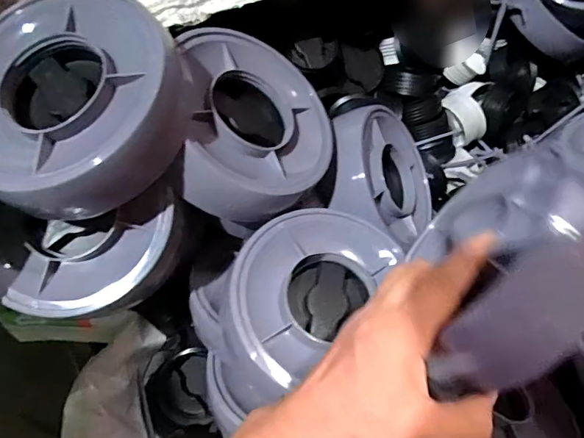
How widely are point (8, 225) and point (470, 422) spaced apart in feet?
1.038

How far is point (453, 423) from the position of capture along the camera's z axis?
0.220m

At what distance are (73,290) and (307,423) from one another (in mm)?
196

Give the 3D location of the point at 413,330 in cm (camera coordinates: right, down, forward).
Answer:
(6.0, 5.5, 22.1)

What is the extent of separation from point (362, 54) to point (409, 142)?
146 mm

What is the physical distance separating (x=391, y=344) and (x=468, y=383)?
4.9 centimetres

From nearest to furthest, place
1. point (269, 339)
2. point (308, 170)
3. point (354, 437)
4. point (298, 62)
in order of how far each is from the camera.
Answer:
point (354, 437) < point (269, 339) < point (308, 170) < point (298, 62)

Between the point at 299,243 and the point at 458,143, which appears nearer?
the point at 299,243

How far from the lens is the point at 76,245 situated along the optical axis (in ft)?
1.119

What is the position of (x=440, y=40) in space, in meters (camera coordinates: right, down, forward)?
(0.186, -0.224, 0.562)

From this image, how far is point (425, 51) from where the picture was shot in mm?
570

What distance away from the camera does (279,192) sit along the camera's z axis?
0.337 meters

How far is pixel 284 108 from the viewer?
373 millimetres

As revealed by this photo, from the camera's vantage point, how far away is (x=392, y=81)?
0.555 meters

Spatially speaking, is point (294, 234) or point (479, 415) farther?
point (294, 234)

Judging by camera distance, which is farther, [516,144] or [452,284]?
[516,144]

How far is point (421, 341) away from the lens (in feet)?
0.724

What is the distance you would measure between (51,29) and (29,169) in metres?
0.101

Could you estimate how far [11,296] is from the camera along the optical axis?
30.9 centimetres

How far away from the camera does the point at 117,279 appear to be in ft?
1.053

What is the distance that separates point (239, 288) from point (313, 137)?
14.3 centimetres

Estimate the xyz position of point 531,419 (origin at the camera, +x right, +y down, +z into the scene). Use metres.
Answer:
(0.196, 0.164, 0.366)

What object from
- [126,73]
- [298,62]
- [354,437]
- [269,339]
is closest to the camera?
[354,437]
